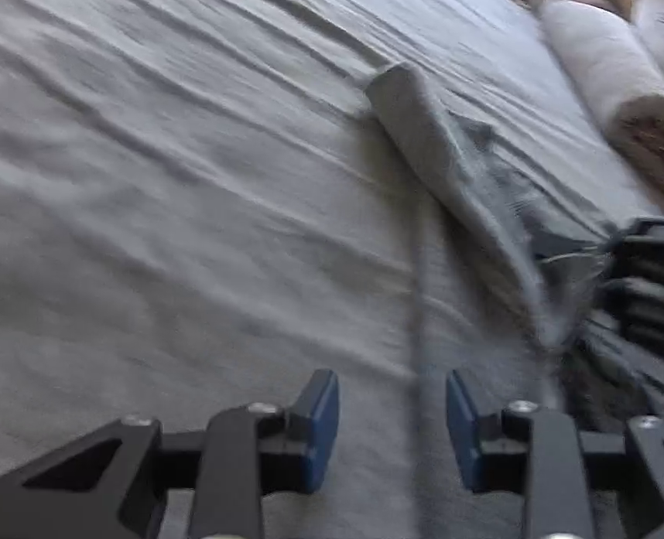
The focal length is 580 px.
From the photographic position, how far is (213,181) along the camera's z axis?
215mm

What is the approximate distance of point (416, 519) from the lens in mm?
160

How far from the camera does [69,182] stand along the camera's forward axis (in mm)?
171

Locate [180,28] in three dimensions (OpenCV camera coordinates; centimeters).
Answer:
(-8.1, -12.4, 27.6)

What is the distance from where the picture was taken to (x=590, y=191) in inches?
19.99

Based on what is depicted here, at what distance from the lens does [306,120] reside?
0.282 metres

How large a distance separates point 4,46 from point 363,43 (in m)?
0.280

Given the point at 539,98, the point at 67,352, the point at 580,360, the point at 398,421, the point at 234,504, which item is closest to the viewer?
the point at 234,504

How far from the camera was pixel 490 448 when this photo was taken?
0.320 feet

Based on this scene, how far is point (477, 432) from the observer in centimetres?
10.3

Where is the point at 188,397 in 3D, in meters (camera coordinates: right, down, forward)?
(-0.039, 0.034, 0.149)

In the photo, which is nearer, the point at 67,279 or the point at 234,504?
the point at 234,504

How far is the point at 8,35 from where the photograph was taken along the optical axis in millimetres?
193

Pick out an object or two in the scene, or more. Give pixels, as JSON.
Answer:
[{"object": "sweater", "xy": [439, 142]}]

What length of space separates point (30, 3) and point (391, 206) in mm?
196

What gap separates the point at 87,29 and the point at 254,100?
0.088 meters

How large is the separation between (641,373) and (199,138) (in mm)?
278

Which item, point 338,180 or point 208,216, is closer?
point 208,216
